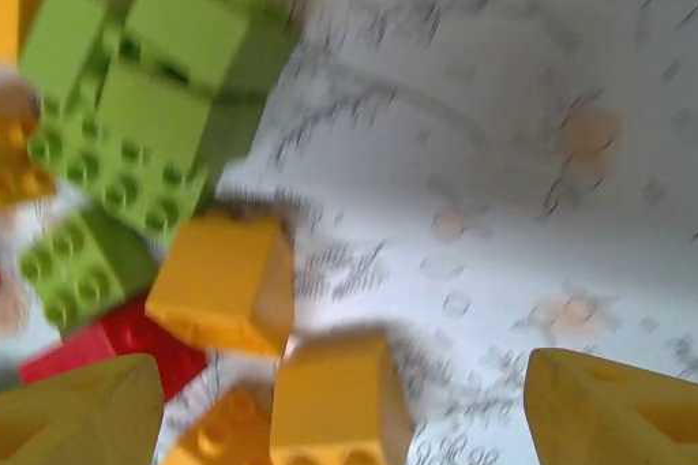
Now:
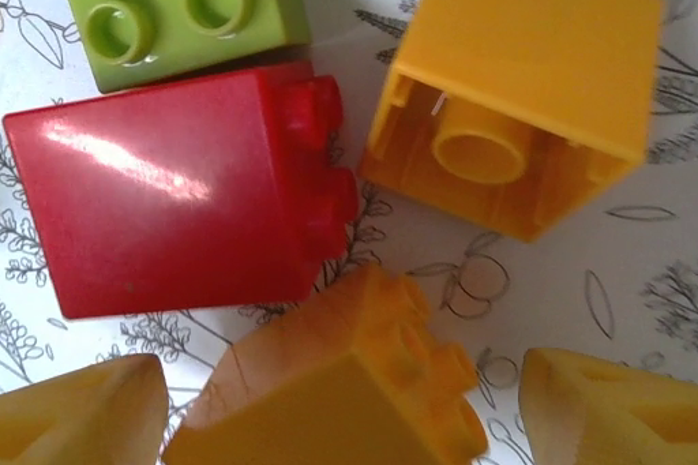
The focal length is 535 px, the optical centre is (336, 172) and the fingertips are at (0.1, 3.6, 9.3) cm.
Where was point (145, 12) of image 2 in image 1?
[67, 300]
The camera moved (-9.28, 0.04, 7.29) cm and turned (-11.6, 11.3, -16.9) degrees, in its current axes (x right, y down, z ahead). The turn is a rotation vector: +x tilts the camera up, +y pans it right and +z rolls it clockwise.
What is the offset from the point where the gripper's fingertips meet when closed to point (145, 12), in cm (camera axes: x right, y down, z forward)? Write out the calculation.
In image 1: (67, 300)
Lens distortion: small
Corrected for the turn = (67, 300) rotated by (11.6, -11.3, 16.9) degrees = (-89, 90)
Parallax in x = -89 - 145 = -234 px
Pixels from centre = -89 - 336 = -425 px
Depth = (focal length * move right - pixels from centre * move ahead) / parallax = (535 * (-9.28) - (-425) * 7.29) / (-234) = (-4964.8 - (-3098.25)) / (-234) = -1866.55 / (-234) = 8.0 cm
Right of the camera = (x - centre x) * depth / focal length = (145 - 336) * 8.0 / 535 = -2.9 cm
Down from the camera = (y - centre y) * depth / focal length = (12 - 172) * 8.0 / 535 = -2.4 cm
From the fingertips = (right, down, depth) - fingertips = (-2.9, -2.4, 8.0) - (0.1, 3.6, 9.3) = (-3.0, -6.0, -1.3) cm
Would closing now pinch that exact spot? no
